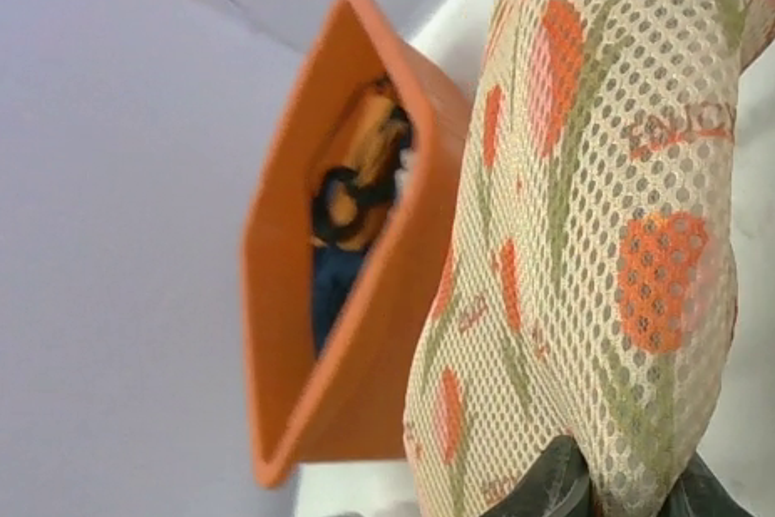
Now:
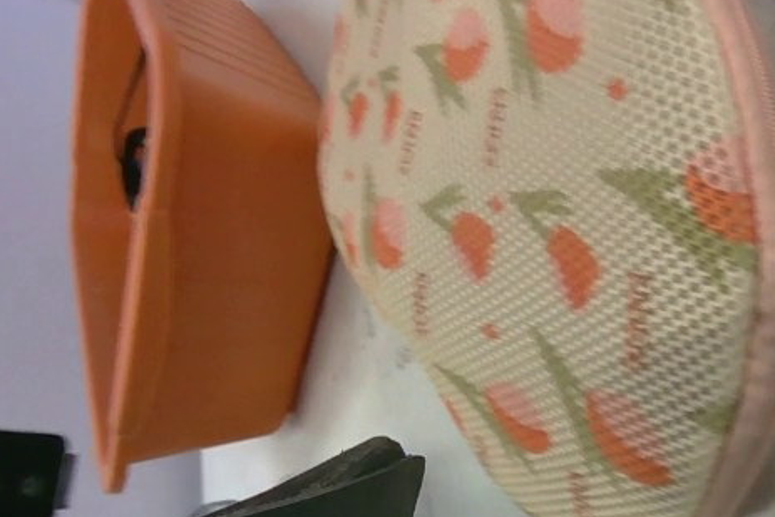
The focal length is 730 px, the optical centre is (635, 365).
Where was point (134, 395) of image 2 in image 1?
[324, 409]
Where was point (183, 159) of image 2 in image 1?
[423, 217]
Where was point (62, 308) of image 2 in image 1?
[213, 308]
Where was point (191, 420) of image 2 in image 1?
[353, 438]
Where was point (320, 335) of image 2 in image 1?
hidden
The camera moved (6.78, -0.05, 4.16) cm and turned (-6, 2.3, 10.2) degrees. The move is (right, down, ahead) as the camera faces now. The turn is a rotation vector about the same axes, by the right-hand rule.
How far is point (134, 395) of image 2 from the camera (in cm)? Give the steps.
Same point in image 1: (324, 409)
Lens distortion: small
Corrected for the turn = (324, 409) rotated by (6, -2.3, -10.2) degrees = (297, 391)
Parallax in x = 297 - 134 = 163 px
Pixels from centre = 297 - 635 = -338 px
Depth = (focal length · move right - pixels from centre · move ahead) / parallax = (730 · 6.78 - (-338) · 4.16) / 163 = (4949.4 - (-1406.08)) / 163 = 6355.48 / 163 = 39.0 cm
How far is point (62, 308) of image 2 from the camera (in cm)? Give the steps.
Same point in image 1: (213, 308)
Lens distortion: too large to triangulate
Depth by eye ≈ 69.3 cm
